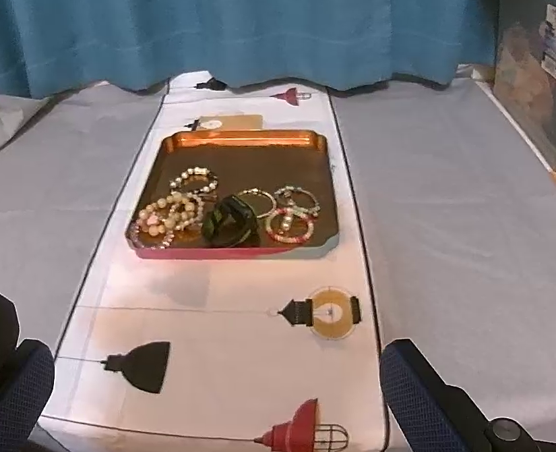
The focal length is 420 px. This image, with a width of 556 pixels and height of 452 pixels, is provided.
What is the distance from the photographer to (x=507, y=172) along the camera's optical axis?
1.854 feet

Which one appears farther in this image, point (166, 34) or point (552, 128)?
point (166, 34)

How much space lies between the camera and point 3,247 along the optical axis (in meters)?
0.48

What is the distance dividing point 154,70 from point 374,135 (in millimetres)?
446

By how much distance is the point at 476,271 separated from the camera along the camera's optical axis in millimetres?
440

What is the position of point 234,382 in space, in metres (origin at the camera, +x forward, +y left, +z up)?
(0.356, 0.036, -0.141)

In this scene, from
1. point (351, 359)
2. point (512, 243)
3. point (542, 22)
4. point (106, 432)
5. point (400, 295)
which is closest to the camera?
point (106, 432)

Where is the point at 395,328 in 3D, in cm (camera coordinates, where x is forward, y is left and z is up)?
(39.3, -11.9, -10.1)

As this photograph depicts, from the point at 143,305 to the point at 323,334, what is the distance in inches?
7.47

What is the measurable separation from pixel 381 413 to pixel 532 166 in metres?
0.47

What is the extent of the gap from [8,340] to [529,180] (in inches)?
25.73

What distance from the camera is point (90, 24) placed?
28.08 inches

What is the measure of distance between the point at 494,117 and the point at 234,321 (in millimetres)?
605

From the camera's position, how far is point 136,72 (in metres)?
0.75

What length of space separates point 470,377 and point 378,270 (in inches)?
6.16

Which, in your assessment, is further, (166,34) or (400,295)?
(166,34)

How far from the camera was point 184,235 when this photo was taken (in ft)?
1.61

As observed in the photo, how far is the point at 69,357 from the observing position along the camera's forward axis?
36.9 cm

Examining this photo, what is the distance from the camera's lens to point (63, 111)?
780 mm

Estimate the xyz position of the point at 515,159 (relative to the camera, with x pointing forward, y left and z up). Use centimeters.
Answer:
(58.7, -38.8, 10.3)

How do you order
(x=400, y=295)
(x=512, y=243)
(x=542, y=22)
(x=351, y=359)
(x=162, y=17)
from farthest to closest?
(x=162, y=17) > (x=542, y=22) > (x=512, y=243) > (x=400, y=295) > (x=351, y=359)

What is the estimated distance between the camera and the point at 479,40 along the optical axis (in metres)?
0.73

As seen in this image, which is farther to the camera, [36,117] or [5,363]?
[36,117]
